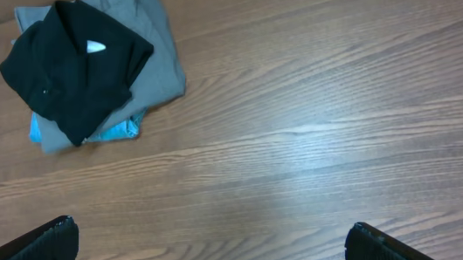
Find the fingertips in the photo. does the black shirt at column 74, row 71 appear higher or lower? higher
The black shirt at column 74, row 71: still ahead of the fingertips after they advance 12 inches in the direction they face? yes
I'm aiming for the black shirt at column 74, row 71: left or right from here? left
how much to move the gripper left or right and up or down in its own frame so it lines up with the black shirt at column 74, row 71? 8.9 inches to the left, 1.6 inches down
